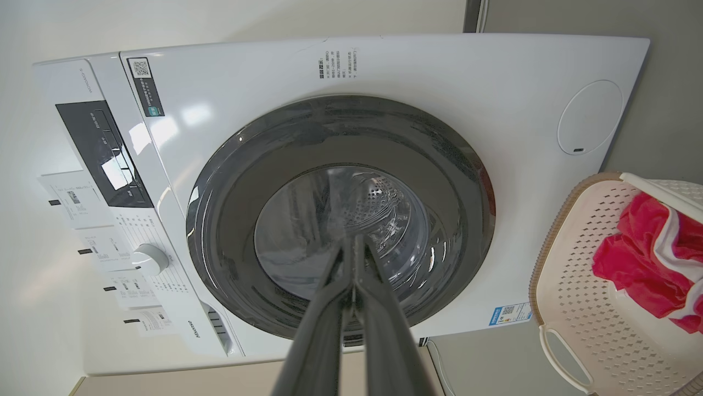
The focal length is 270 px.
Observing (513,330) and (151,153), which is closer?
(151,153)

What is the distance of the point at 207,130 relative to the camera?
1.233 ft

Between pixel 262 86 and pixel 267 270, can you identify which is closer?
pixel 262 86

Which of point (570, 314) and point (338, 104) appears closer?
point (338, 104)

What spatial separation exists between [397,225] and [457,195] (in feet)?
0.44

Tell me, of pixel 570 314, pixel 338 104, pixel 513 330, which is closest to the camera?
pixel 338 104

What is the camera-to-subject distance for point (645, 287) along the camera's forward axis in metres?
0.38

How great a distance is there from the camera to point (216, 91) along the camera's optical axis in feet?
1.15

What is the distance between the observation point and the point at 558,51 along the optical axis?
0.38 metres

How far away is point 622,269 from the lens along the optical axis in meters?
0.43

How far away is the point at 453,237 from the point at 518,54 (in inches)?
11.44

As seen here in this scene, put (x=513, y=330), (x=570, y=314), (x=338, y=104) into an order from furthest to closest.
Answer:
(x=513, y=330) → (x=570, y=314) → (x=338, y=104)

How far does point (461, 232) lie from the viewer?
47.0 cm

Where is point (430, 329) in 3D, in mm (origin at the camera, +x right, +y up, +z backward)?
(193, -271, -662)

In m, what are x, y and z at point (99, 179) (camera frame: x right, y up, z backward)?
(-0.445, 0.070, -0.464)

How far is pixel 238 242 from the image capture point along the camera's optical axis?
1.492 feet

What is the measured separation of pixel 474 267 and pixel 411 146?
273 mm

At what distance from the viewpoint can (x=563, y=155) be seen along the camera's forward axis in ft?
1.51

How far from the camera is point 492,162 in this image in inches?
17.72

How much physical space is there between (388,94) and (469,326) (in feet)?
1.95

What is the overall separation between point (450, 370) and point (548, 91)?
1361 mm

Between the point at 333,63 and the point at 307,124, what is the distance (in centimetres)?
8.5

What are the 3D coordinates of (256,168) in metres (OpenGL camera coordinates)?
(-0.135, 0.071, -0.381)
